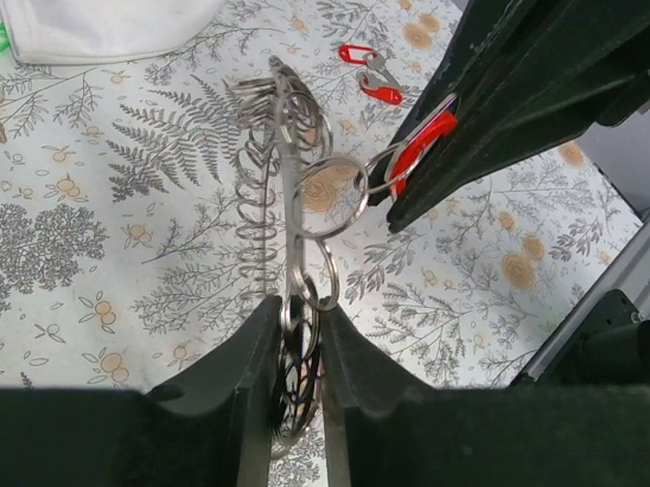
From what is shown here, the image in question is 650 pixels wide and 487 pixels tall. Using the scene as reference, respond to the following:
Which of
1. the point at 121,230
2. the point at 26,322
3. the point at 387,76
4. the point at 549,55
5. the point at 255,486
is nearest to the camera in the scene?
the point at 255,486

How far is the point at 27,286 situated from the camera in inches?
11.25

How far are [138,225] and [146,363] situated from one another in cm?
9.9

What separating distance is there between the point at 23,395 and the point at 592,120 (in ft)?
0.553

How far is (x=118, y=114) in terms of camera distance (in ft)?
1.184

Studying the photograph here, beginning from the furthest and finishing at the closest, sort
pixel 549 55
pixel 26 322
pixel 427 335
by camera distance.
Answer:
pixel 427 335, pixel 26 322, pixel 549 55

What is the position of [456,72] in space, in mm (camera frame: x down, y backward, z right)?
(-42, -116, 33)

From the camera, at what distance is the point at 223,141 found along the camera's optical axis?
0.389 meters

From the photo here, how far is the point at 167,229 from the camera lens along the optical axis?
338 mm

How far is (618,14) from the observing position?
9.9 cm

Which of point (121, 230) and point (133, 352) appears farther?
point (121, 230)

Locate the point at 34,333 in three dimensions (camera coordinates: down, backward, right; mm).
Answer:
(56, -277, -179)

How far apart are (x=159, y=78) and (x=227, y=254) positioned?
16.9cm

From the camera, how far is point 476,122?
11.6 cm

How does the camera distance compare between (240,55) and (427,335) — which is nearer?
(427,335)

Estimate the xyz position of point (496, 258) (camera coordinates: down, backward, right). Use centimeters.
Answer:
(1.5, -45.6, 16.7)

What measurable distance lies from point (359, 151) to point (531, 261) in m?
0.209

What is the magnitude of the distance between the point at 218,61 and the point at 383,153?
35.1 cm

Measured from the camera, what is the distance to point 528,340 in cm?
42.9

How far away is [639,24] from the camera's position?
98 millimetres

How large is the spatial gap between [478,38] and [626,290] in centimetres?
50.6

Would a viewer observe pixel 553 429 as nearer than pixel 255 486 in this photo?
Yes

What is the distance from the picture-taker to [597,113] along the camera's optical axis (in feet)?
0.486
